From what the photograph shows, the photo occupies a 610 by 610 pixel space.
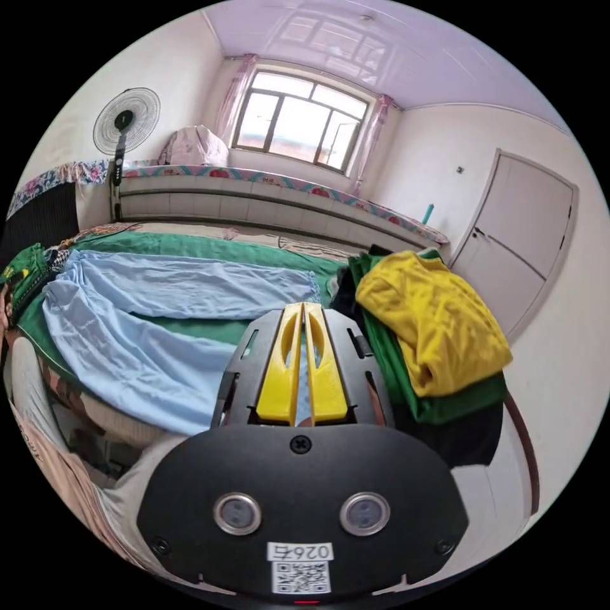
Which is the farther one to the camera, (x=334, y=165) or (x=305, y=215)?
(x=334, y=165)

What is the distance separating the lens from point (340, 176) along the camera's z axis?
403.7cm

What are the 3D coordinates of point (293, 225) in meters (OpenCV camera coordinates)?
(-0.177, -1.114, 2.179)

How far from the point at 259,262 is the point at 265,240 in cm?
45.6

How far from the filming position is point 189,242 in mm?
1005

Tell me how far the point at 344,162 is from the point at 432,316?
5.511 meters

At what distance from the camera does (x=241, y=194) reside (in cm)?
174.5

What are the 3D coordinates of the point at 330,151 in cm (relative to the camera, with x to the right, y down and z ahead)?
(63.0, -429.9, 369.2)

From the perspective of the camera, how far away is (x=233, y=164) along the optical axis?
3.245m

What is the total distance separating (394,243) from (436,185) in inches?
70.83

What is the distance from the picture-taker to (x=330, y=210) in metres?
2.112

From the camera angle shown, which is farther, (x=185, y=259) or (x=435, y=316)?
(x=185, y=259)

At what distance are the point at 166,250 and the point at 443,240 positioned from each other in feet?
12.446

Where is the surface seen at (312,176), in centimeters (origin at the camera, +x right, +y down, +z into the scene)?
(12.6, -347.9, 391.3)

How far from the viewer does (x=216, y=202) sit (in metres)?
1.734

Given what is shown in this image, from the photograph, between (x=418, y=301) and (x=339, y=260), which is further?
(x=339, y=260)

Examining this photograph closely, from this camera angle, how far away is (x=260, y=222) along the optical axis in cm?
206.0

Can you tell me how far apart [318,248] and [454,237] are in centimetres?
270.5

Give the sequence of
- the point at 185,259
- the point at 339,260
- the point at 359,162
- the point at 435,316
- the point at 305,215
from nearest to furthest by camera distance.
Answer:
the point at 435,316 < the point at 185,259 < the point at 339,260 < the point at 305,215 < the point at 359,162

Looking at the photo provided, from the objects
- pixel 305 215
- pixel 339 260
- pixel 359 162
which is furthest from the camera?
pixel 359 162

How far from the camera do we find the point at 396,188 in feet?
11.285

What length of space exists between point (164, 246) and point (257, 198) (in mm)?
1341

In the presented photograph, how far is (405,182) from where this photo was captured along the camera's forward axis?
3167mm
